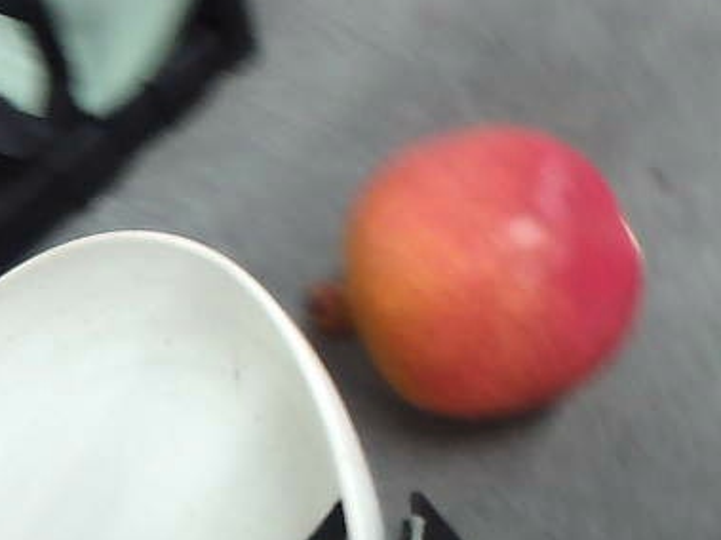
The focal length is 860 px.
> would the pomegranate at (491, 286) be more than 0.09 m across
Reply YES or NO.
NO
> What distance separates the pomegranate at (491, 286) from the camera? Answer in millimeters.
200 mm
